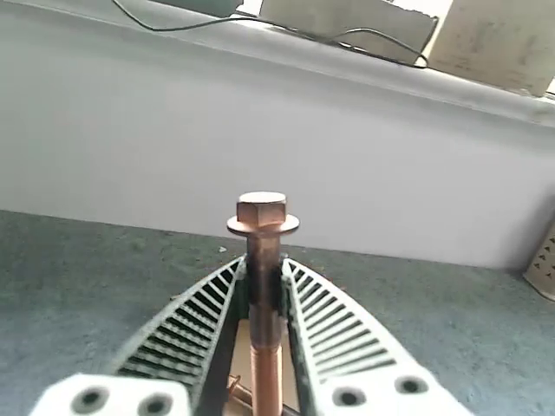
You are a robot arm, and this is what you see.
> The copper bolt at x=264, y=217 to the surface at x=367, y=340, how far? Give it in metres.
Straight line: 0.043m.
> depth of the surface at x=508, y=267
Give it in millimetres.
Depth: 642mm.
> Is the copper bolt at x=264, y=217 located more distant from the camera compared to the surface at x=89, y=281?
No
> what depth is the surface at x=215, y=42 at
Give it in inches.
15.7in.
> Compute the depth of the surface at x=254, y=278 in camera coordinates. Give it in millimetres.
It's about 121mm away.
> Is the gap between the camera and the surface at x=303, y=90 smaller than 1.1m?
Yes
